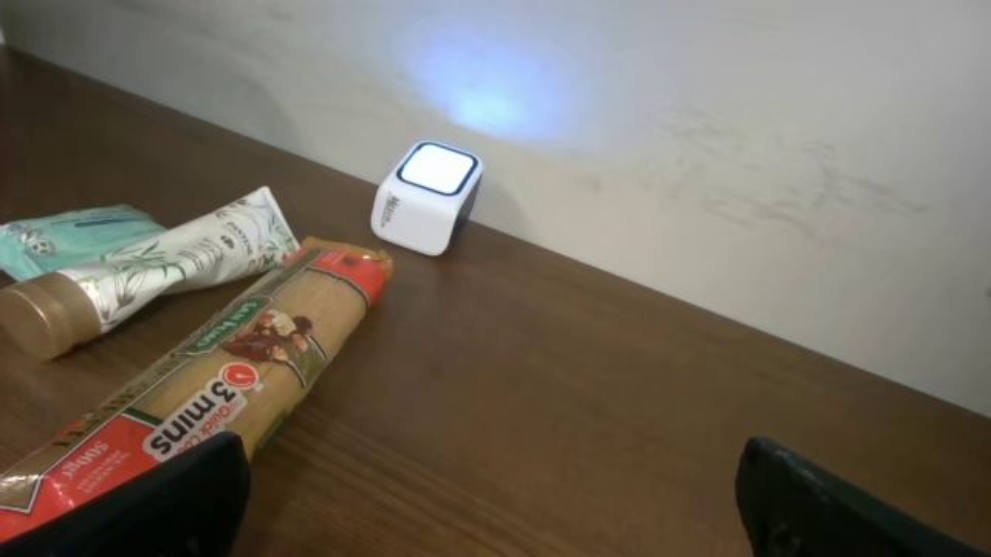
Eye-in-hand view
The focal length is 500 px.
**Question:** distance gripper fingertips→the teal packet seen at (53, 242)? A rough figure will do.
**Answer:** 40 cm, roughly.

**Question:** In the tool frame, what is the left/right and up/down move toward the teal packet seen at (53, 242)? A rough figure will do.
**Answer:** Move the gripper 31 cm left and 5 cm down.

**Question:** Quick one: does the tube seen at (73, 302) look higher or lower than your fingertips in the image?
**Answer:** In the image, the tube seen at (73, 302) appears higher than the fingertips.

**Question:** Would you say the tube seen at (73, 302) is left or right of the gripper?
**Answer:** Left, no doubt.

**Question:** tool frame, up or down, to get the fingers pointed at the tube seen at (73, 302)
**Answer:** In gripper coordinates, the vertical direction toward the tube seen at (73, 302) is down.

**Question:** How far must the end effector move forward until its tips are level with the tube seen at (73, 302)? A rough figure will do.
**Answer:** Estimated 19 cm.

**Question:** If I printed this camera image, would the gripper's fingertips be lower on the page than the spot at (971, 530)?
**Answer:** No.

